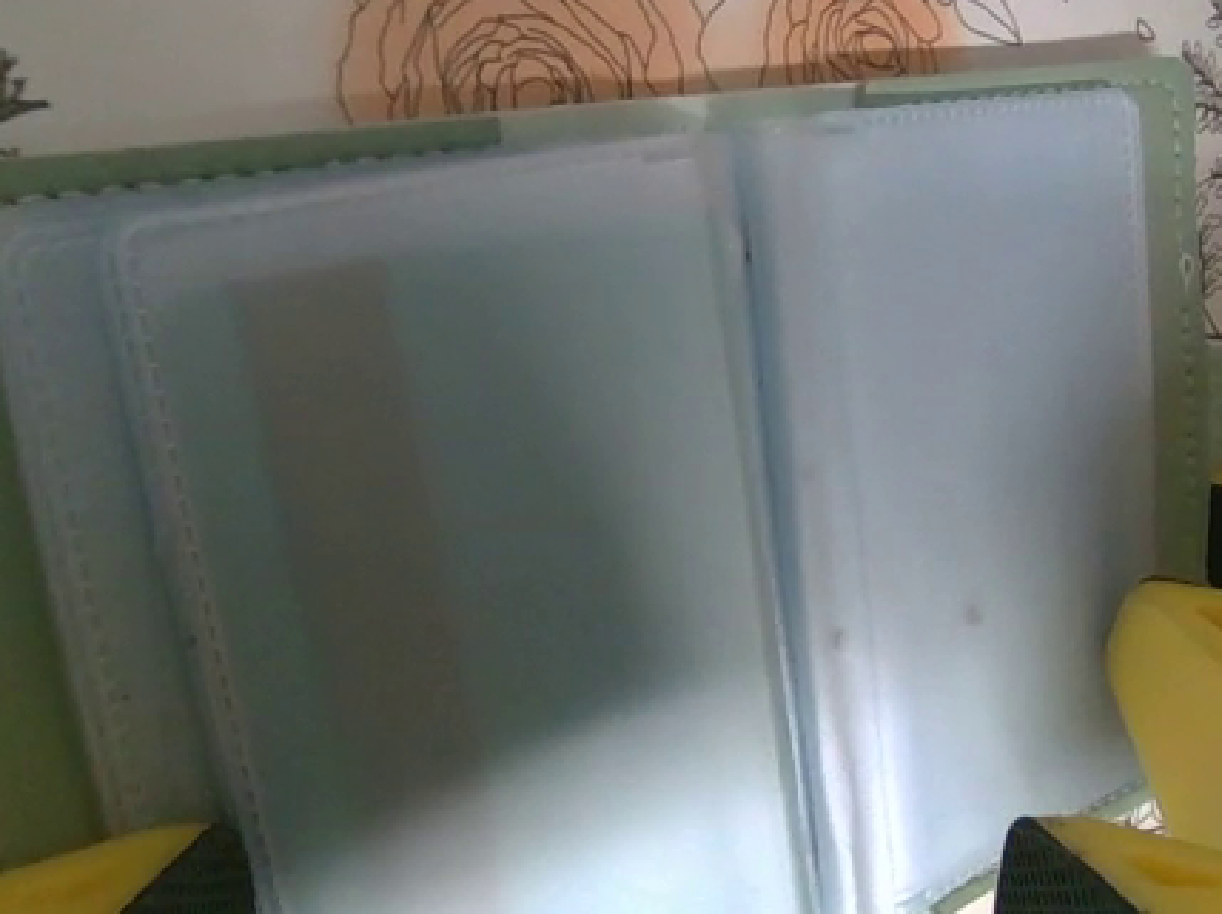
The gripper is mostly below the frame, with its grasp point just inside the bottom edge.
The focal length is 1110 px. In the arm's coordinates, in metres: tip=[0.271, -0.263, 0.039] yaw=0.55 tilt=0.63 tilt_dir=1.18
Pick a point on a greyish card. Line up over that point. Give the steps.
Greyish card: at (380, 553)
Going straight down, the gripper lands at: (535, 806)
Offset right in the image ≈ -0.015 m
Offset up in the image ≈ 0.027 m
Image right, in the arm's axes = (cos(yaw), sin(yaw)) = (cos(0.55), sin(0.55)) = (0.853, 0.523)
Image up, in the arm's axes = (-sin(yaw), cos(yaw)) = (-0.523, 0.853)
Move = offset right × image right + offset up × image up = -0.015 × (0.853, 0.523) + 0.027 × (-0.523, 0.853) = (-0.027, 0.015) m
Goal = tip + move = (0.271, -0.263) + (-0.027, 0.015) = (0.244, -0.248) m
Distance to move = √((-0.027)² + 0.015²) = 0.031 m
Lined up before moving (within 0.02 m)? 0.031 ≥ 0.02, so no
